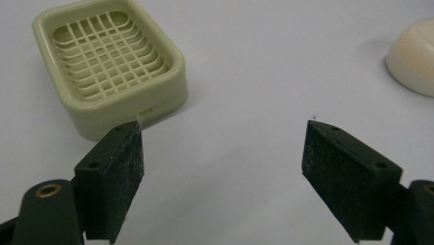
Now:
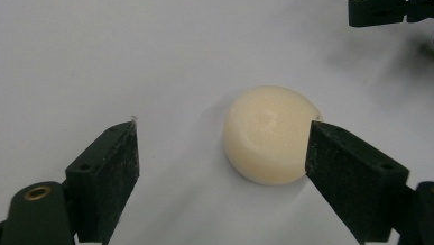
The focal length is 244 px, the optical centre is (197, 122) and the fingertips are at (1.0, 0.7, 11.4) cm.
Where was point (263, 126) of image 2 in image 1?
out of view
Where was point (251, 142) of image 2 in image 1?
[431, 46]
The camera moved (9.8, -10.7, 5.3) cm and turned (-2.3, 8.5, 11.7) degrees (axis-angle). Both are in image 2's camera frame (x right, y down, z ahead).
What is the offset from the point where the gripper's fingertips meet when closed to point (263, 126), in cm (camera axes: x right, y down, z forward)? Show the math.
Match in image 1: out of view, so can't triangulate
Depth ≈ 15.3 cm
Right of the camera = (x − centre x) × depth / focal length = (263 − 197) × 15.3 / 244 = 4.1 cm
Down from the camera = (y − centre y) × depth / focal length = (126 − 122) × 15.3 / 244 = 0.3 cm
From the fingertips = (right, down, depth) − fingertips = (4.1, 0.3, 15.3) − (1.0, 0.7, 11.4) = (3.1, -0.4, 3.9) cm
Would closing now pinch that exact spot? no
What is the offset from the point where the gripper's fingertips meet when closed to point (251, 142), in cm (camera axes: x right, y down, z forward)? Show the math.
Match in image 1: (431, 46)
Lens distortion: small
With the camera's turn undone = (431, 46) rotated by (2.3, -8.5, -11.7) degrees = (355, 6)
Disparity in y = 6 − 142 = -136 px
Pixels from centre = 6 − 122 = -116 px
Depth = (focal length × move down − pixels from centre × move ahead) / disparity = (244 × (-10.7) − (-116) × 5.3) / (-136) = (-2610.8 − (-614.8)) / (-136) = -1996 / (-136) = 14.7 cm
Right of the camera = (x − centre x) × depth / focal length = (251 − 197) × 14.7 / 244 = 3.3 cm
Down from the camera = (y − centre y) × depth / focal length = (142 − 122) × 14.7 / 244 = 1.2 cm
From the fingertips = (right, down, depth) − fingertips = (3.3, 1.2, 14.7) − (1.0, 0.7, 11.4) = (2.3, 0.5, 3.3) cm
Would closing now pinch that exact spot? no
